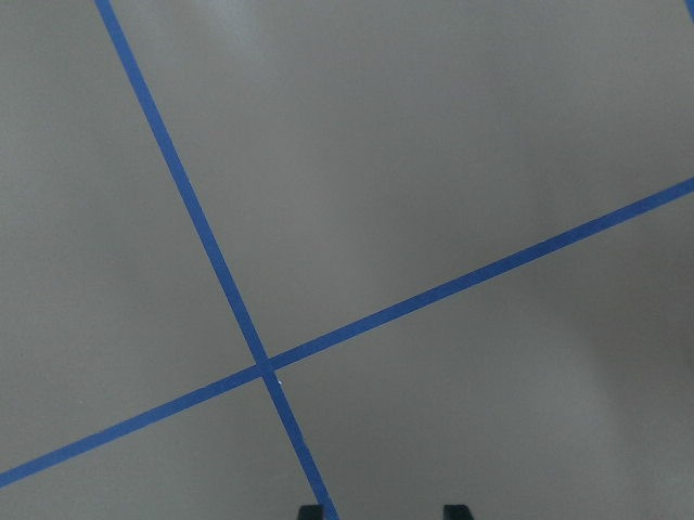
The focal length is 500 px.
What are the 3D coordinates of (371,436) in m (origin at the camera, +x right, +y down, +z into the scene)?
(0.019, 0.134, 0.387)

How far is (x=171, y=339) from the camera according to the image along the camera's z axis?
0.382 meters

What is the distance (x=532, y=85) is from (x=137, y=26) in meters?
0.295

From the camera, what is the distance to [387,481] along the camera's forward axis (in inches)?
15.29

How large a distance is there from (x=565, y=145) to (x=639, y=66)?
8.0cm

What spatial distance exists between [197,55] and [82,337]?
0.228m

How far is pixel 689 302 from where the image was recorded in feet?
1.253

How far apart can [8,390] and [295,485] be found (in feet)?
0.760

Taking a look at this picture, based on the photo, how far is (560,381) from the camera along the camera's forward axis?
38.5 centimetres

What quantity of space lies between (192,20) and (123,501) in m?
0.369

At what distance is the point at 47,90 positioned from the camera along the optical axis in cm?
37.1

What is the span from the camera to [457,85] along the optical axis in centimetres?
37.3

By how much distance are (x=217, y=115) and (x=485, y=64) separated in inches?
7.94

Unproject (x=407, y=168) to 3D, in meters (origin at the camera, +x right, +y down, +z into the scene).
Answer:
(0.045, -0.070, 0.376)

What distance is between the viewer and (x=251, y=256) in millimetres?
379

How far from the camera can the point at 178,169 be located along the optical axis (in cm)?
37.5

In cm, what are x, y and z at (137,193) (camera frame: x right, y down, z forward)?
(-15.7, -5.2, 37.6)

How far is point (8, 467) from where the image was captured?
0.386 metres
